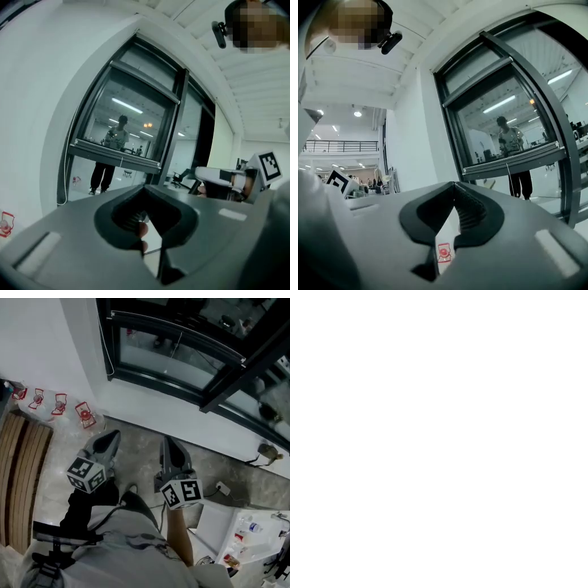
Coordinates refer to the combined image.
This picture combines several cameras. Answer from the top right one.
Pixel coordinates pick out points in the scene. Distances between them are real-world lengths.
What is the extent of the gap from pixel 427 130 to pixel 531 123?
2.495 feet

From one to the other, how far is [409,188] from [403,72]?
1.829 m

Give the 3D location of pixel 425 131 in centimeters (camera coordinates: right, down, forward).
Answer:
(-14.7, -11.6, 72.0)

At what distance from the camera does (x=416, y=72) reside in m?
0.976

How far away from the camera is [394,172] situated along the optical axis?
148.5 cm

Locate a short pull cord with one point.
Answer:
[508, 171]

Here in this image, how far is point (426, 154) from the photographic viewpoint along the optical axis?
71.7 cm

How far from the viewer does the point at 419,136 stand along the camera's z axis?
809 millimetres

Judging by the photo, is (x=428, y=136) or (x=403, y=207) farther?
(x=428, y=136)

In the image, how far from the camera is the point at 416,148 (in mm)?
841

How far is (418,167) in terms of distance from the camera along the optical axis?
0.826 m

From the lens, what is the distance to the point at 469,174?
2.186ft

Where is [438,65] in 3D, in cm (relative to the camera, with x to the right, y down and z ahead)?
(-10.2, -113.8, 96.5)

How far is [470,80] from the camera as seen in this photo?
61.2 cm

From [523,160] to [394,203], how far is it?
621 millimetres

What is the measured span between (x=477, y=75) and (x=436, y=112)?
0.522 meters

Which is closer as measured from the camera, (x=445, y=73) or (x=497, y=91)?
(x=497, y=91)

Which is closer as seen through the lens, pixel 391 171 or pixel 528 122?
pixel 528 122
